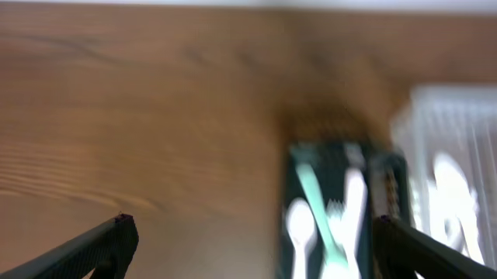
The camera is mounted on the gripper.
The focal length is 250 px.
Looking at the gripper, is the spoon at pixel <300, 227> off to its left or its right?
right

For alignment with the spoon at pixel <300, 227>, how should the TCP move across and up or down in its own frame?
right by 6.7 cm / down by 17.8 cm

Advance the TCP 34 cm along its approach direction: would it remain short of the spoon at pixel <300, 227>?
nope

